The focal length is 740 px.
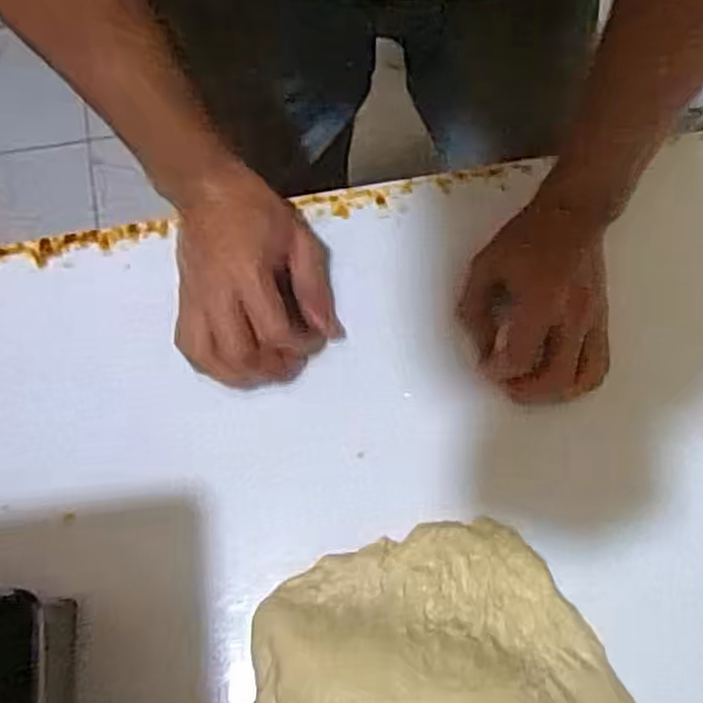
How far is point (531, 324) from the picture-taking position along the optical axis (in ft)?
1.502

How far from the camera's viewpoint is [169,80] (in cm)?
46.0

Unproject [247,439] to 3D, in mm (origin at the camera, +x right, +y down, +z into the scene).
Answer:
(-62, 60, 507)

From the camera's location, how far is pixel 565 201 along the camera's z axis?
45.2 centimetres

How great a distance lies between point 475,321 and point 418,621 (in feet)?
0.639

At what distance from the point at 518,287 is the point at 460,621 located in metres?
0.211

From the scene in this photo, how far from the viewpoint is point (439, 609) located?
428 millimetres

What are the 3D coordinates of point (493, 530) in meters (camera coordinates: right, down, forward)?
(0.094, 0.113, 0.451)

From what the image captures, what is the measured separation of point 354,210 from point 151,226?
13.9 cm

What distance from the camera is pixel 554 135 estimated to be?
64.2 centimetres

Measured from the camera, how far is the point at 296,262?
0.495m

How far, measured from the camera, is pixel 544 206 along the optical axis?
465 millimetres

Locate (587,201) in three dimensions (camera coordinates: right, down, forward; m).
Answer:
(0.151, -0.093, 0.444)

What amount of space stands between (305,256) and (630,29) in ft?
0.788

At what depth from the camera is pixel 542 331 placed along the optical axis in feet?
1.480

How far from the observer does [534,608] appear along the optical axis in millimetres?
431
